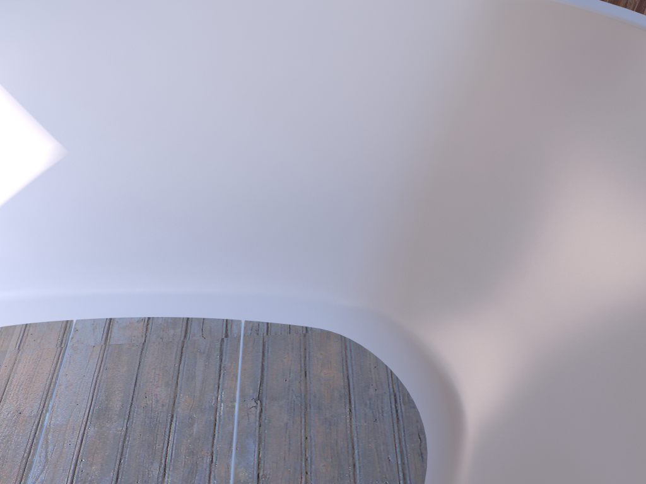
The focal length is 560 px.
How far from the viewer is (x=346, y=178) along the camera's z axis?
1078 millimetres

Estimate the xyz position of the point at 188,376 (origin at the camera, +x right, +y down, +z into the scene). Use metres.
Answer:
(-0.28, 0.28, 1.18)

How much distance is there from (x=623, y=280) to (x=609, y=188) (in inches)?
5.4

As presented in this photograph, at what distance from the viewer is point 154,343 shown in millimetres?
1231

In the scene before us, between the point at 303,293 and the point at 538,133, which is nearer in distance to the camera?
the point at 538,133

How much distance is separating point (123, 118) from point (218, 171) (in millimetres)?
201

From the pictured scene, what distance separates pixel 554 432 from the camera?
0.87 meters

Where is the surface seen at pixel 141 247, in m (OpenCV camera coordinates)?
(-0.40, 0.01, 1.24)

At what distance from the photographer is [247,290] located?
126 centimetres

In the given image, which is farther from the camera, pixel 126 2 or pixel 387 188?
pixel 387 188

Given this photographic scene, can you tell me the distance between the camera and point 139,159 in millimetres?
1109

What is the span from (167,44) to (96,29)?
0.12m

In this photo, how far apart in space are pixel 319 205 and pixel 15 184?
0.63m

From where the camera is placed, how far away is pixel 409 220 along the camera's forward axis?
109 cm

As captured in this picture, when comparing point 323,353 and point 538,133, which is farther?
point 323,353

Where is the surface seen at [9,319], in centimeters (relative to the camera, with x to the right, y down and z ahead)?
(-72, 18, 129)

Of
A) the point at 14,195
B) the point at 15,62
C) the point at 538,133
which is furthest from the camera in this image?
the point at 14,195

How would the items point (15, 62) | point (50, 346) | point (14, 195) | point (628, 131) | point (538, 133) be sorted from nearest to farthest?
point (628, 131), point (538, 133), point (15, 62), point (14, 195), point (50, 346)

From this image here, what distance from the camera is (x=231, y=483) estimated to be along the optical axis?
104cm

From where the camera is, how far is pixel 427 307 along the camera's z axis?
1130 millimetres

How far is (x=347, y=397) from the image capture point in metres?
1.13

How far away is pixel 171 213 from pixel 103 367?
0.36 meters

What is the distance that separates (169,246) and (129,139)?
0.26m
